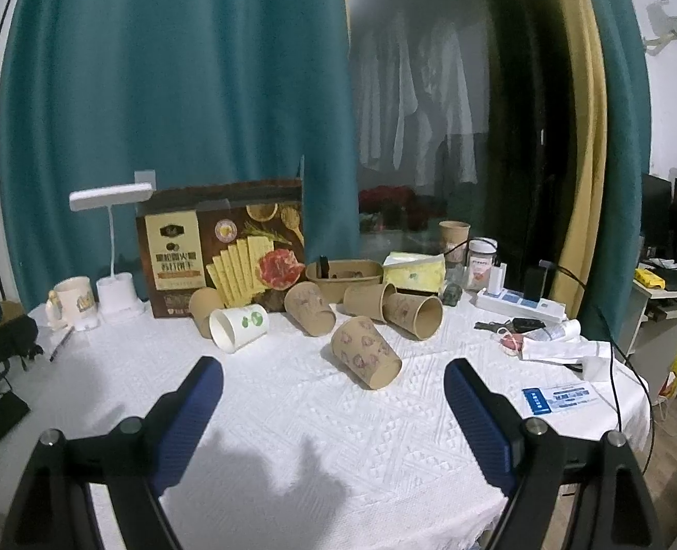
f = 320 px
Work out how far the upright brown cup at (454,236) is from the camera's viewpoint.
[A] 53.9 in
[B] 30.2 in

[B] 30.2 in

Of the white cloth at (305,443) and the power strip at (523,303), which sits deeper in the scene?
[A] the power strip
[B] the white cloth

[A] the power strip

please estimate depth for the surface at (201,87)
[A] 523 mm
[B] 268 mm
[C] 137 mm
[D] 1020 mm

[A] 523 mm

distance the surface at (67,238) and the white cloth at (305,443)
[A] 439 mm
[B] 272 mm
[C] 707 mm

[C] 707 mm

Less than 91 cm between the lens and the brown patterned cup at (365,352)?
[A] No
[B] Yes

[B] Yes

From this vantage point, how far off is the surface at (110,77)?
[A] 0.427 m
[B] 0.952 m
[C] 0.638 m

[A] 0.427 m

